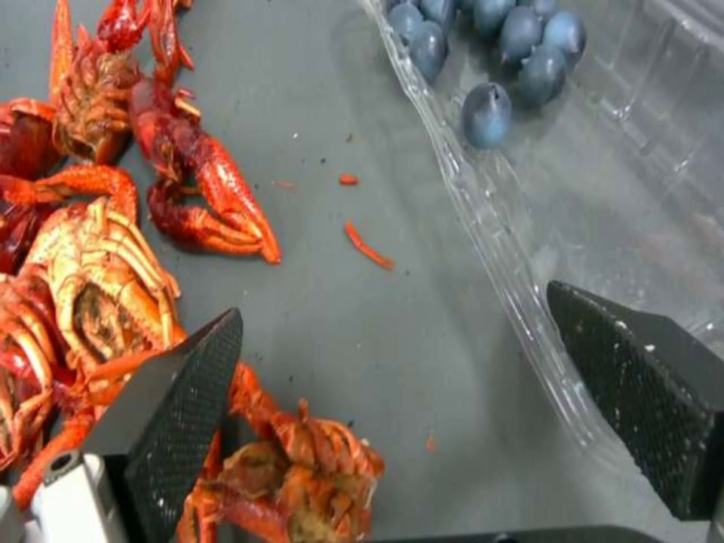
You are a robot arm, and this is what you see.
Query: In this image, is the spot at [173, 415] over 5 cm away from the camera? Return a boolean.
Result: True
Query: In this image, is the spot at [443, 335] over 20 cm away from the camera? Return a boolean.
Result: False
Query: In this image, is the spot at [38, 428] over 9.3 cm away from the camera? Return a boolean.
Result: True
Query: In this image, is the spot at [613, 403] over 20 cm away from the camera? Return a boolean.
Result: False
